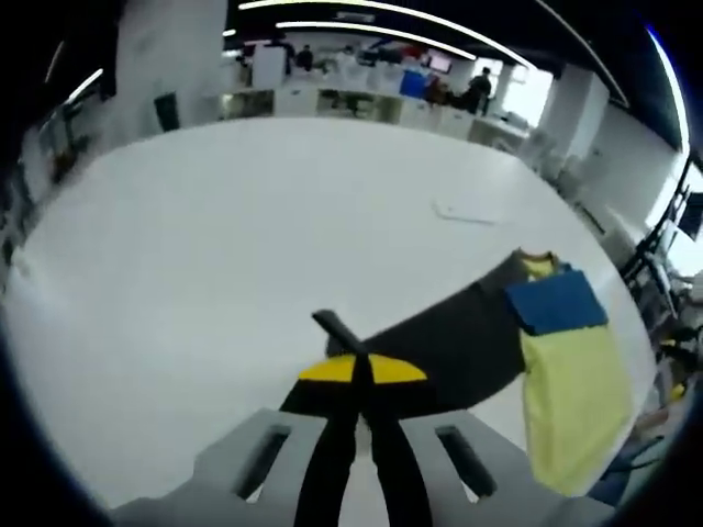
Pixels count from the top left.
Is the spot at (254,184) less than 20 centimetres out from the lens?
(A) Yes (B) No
B

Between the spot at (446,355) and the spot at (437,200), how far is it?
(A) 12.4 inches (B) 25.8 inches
A

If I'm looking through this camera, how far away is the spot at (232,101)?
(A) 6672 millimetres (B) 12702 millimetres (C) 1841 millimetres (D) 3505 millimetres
C

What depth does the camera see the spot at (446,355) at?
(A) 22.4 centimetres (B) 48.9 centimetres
A

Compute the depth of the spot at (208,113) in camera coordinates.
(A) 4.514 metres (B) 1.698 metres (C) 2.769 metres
B

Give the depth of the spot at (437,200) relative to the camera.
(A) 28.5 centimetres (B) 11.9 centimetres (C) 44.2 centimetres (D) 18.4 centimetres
C

